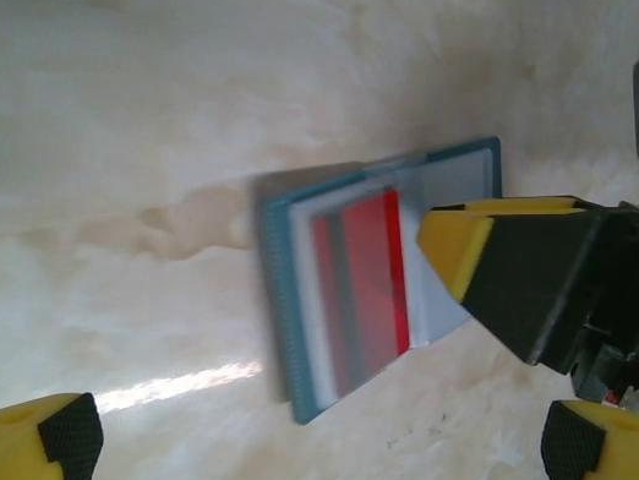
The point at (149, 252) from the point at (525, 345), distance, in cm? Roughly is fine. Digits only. 14
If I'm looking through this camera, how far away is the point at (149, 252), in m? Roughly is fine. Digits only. 0.17
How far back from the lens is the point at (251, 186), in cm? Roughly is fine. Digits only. 19
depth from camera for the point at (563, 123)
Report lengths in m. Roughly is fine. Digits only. 0.32
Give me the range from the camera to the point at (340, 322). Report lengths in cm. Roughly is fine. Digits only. 21
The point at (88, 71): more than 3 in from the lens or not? yes
